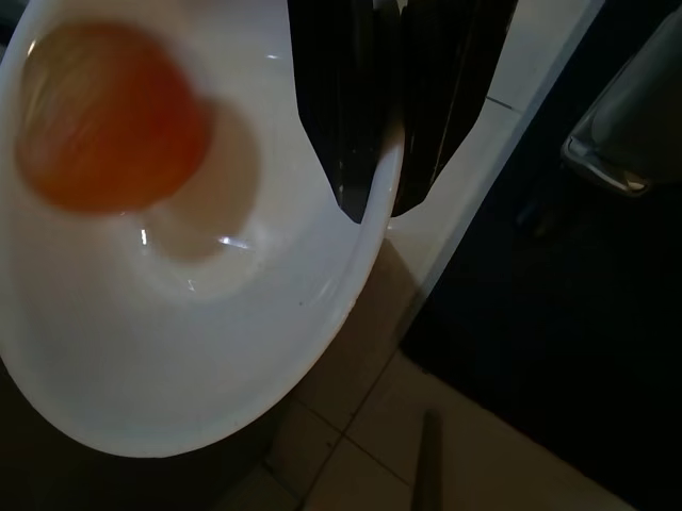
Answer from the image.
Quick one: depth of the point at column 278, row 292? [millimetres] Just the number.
124

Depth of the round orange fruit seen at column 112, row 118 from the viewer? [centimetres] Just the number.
12.2

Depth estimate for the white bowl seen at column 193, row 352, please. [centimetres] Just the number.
12.6

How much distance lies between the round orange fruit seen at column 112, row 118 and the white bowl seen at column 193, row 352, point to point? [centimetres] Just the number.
7.3

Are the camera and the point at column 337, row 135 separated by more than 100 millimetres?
No

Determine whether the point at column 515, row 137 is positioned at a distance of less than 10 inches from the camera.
No

